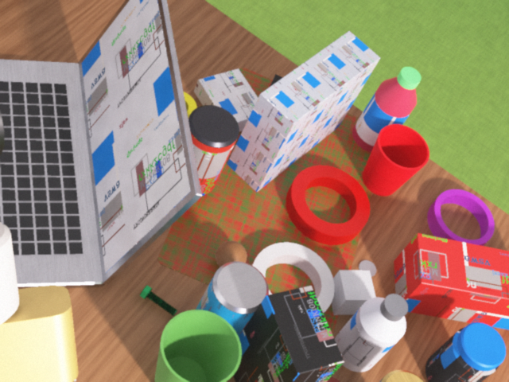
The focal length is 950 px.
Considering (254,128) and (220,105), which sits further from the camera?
(220,105)

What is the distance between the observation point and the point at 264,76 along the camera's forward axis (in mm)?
1423

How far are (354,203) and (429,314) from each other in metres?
0.183

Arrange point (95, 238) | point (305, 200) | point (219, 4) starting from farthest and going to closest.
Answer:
point (219, 4), point (305, 200), point (95, 238)

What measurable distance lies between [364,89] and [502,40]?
52.2cm

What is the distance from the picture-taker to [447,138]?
2.386 meters

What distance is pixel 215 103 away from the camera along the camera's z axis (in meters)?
1.329

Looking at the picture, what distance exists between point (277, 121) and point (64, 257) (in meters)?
0.312

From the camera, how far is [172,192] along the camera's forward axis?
1049 mm

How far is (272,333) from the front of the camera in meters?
1.023

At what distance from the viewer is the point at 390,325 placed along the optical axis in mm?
1115

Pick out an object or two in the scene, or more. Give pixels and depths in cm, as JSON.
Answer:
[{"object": "bottle", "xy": [372, 332], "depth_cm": 112.1}, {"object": "ball", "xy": [231, 253], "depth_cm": 118.9}]

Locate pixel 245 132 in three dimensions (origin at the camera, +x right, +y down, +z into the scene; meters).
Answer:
(-0.012, -0.077, 1.248)

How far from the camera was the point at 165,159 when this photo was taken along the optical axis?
1075mm

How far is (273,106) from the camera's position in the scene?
3.883 feet

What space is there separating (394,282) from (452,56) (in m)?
1.412

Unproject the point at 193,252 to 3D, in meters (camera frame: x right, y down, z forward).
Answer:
(-0.078, 0.079, 1.218)
